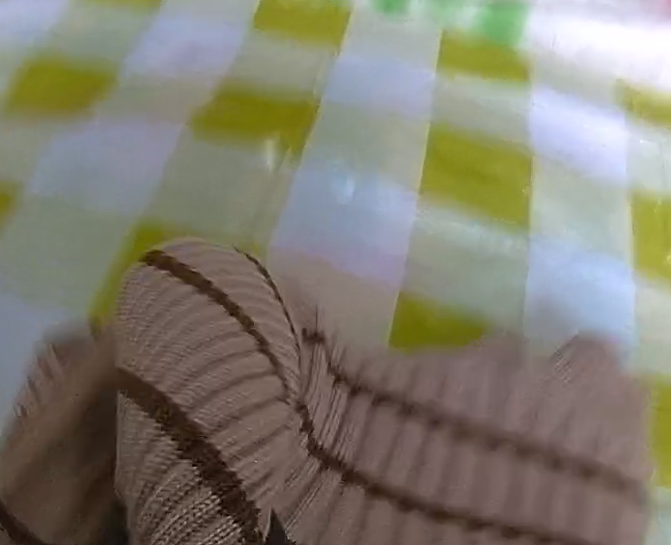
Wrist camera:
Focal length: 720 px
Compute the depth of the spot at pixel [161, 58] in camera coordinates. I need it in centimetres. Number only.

37.7

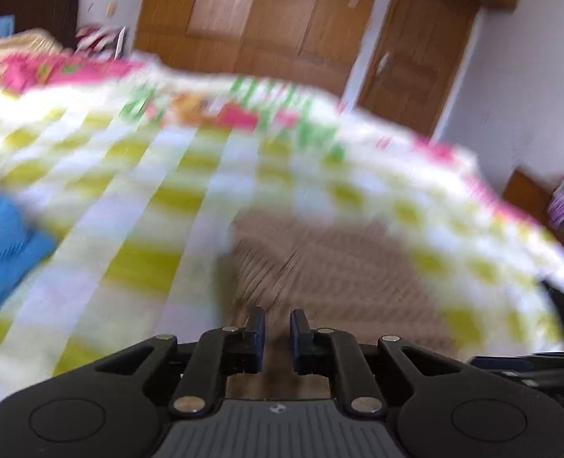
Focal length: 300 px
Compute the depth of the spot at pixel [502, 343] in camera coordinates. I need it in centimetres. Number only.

26.6

